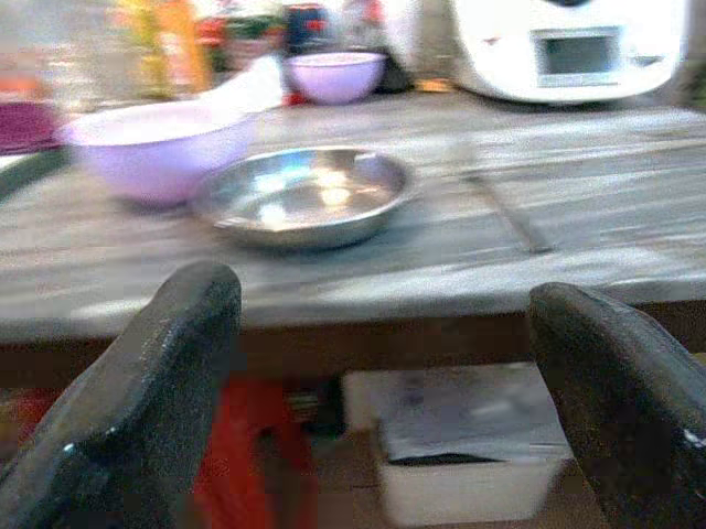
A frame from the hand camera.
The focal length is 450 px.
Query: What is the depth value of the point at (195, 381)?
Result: 2.9 inches
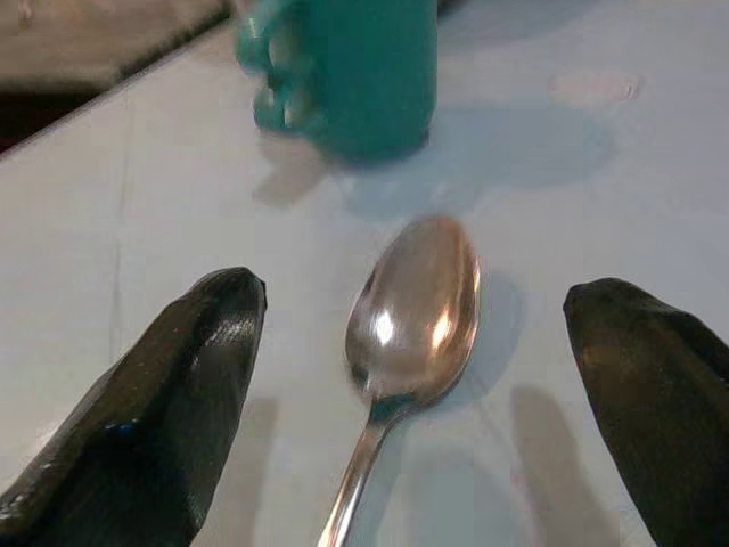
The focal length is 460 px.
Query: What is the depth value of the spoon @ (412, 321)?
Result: 5.4 inches
